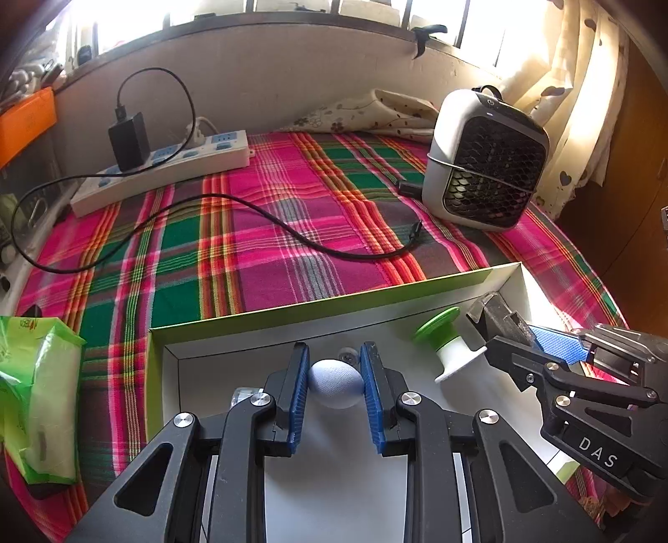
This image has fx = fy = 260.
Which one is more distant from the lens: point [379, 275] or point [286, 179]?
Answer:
Point [286, 179]
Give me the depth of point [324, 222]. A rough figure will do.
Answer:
~0.21 meters
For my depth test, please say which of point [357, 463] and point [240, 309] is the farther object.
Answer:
Point [240, 309]
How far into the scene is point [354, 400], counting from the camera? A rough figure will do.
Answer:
~0.10 meters
